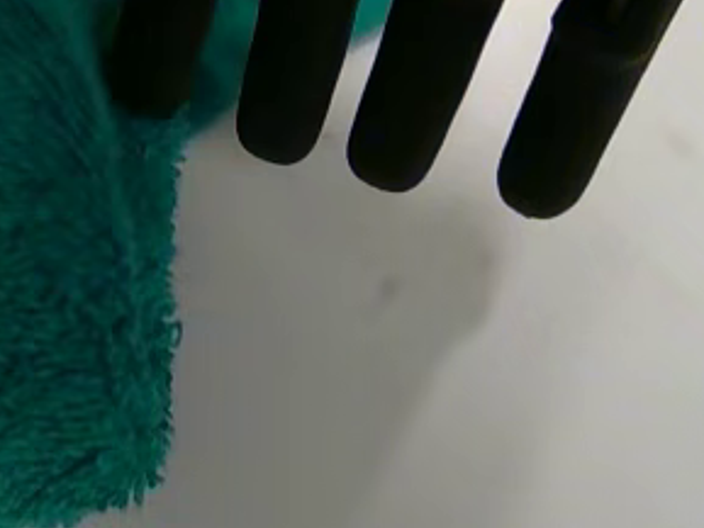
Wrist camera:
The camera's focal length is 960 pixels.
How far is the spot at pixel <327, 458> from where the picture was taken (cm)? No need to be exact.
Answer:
Roughly 16 cm.
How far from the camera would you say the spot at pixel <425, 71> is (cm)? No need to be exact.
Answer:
Roughly 15 cm.
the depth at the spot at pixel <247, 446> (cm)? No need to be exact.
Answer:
Roughly 15 cm.
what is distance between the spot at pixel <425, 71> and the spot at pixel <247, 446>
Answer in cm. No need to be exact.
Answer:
Roughly 6 cm.
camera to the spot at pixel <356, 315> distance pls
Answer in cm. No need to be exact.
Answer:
Roughly 17 cm.
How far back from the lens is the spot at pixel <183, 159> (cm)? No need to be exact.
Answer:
Roughly 17 cm.
